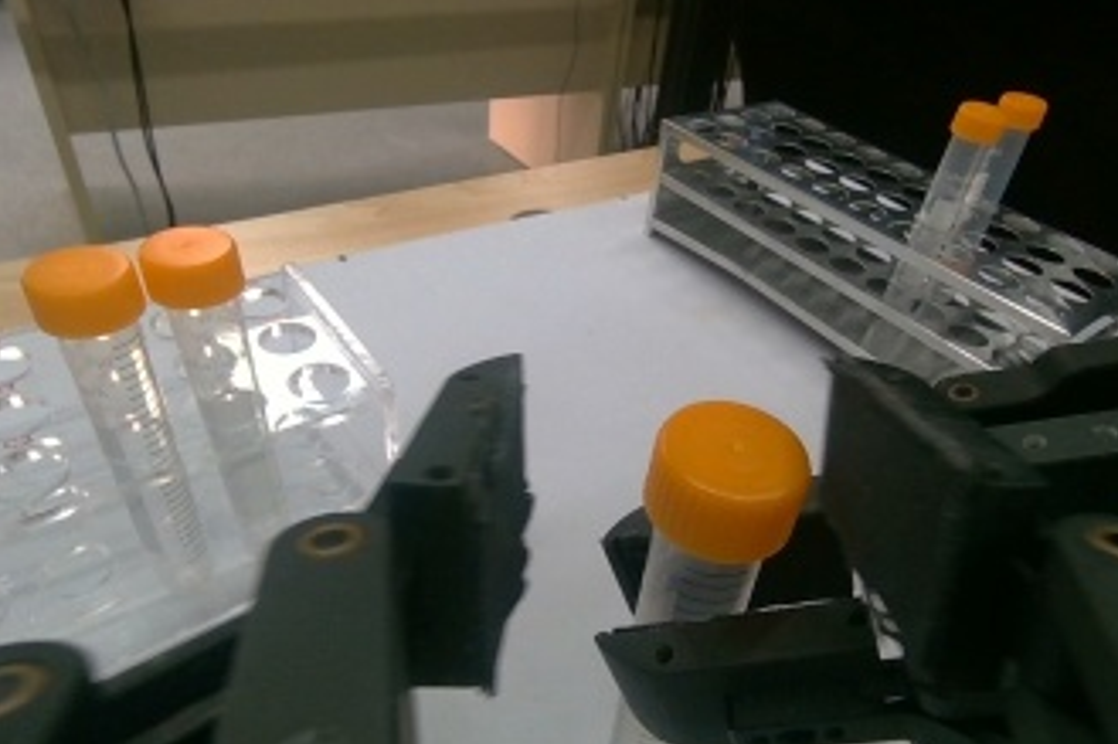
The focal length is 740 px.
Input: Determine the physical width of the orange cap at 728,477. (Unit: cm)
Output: ~2.0 centimetres
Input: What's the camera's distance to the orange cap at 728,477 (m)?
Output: ~0.094 metres
